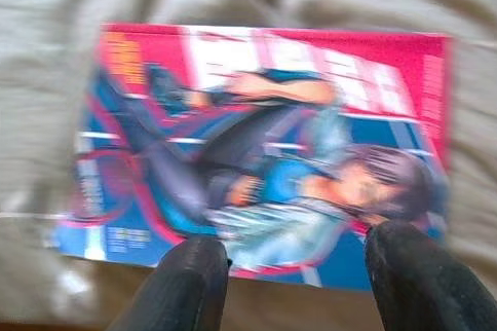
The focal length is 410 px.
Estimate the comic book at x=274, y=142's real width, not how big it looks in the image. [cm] About 14.8 centimeters
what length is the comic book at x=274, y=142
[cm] About 21.9 centimeters
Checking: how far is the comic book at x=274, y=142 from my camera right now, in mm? About 233 millimeters
